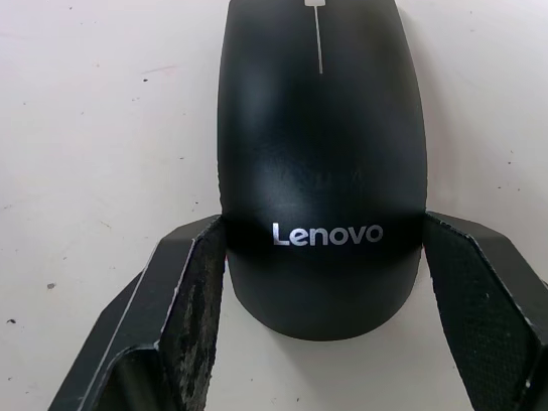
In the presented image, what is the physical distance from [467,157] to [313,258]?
67 mm

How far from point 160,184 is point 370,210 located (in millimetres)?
68

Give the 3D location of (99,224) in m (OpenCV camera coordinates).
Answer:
(-0.053, 0.006, 0.121)

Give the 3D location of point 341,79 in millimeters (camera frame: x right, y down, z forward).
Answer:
(16, -31, 95)

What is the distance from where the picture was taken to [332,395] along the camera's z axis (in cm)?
10.1

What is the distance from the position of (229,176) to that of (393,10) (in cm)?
7.6

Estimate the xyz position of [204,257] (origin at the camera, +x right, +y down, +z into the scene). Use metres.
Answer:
(-0.014, 0.010, 0.080)

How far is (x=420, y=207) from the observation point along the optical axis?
0.317 ft

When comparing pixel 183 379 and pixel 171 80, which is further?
pixel 171 80

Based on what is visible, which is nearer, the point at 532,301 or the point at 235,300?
the point at 532,301

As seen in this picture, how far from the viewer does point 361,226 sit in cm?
8.8

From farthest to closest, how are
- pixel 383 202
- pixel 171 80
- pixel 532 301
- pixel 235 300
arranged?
pixel 171 80 → pixel 235 300 → pixel 383 202 → pixel 532 301

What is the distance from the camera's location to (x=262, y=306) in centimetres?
9.7

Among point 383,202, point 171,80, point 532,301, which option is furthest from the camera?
point 171,80

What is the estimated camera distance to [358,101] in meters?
0.094

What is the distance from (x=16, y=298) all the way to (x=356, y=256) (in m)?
0.097

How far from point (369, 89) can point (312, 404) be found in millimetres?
81

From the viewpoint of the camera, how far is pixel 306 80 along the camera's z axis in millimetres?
95

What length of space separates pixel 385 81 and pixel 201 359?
0.077m

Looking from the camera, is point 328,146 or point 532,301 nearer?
point 532,301

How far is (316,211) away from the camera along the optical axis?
0.289 ft

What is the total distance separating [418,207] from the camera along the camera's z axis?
0.096m

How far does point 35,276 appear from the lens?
11.7 centimetres
